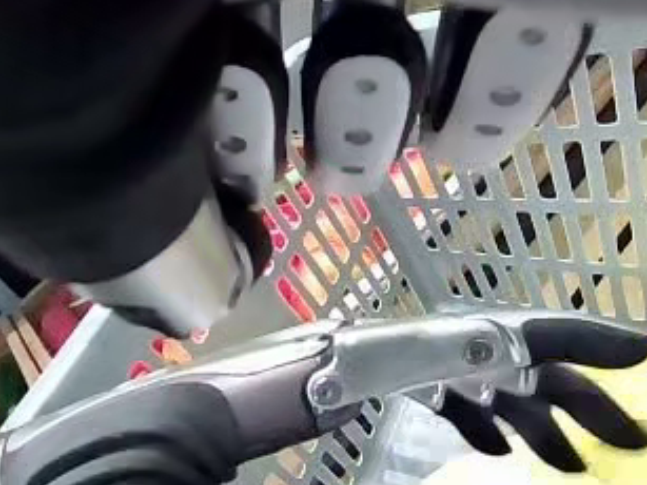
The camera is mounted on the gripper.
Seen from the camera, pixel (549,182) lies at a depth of 35.5 cm.
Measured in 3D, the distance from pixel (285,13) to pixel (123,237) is 4.0 cm.
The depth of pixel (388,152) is 10.4 cm.
